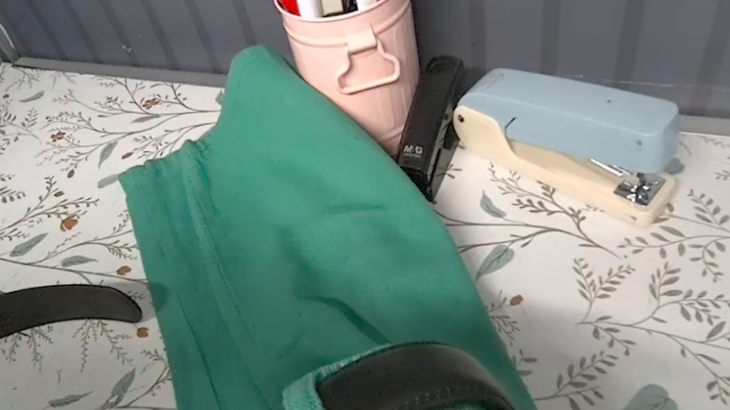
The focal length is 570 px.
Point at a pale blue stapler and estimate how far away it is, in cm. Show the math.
Location: (586, 138)
Edge pixels: (470, 88), (665, 168)
Apparent size = √((665 − 470)² + (168 − 88)²) = 211 px
Actual size ≈ 13.6 cm
Distance from the camera = focal length × actual size ÷ apparent size = 570 × 13.6 ÷ 211 = 36.7 cm
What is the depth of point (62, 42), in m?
0.66
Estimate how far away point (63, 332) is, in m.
0.39
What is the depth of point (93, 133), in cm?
53.7
